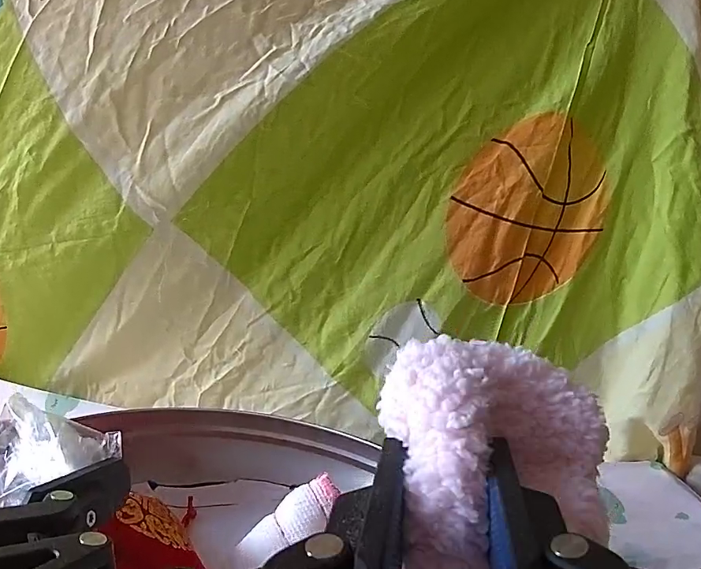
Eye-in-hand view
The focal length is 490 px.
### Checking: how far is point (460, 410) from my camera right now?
The depth is 11.1 cm.

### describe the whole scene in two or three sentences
A black gripper in the foreground is holding a fluffy pale pink item, and part of another black gripper shows at the lower left. Behind them is a round metal tray with a red item with gold patterning and a white rolled item with a pink end, plus some clear crinkled plastic at the left. A wrinkled green and cream cloth with ball prints fills the background.

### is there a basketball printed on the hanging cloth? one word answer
Yes

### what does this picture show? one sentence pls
A gripper holds a fluffy pale pink item in front of a wrinkled green and cream cloth, with a round metal tray of small items behind it.

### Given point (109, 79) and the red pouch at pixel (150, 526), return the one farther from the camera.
The more distant is point (109, 79).

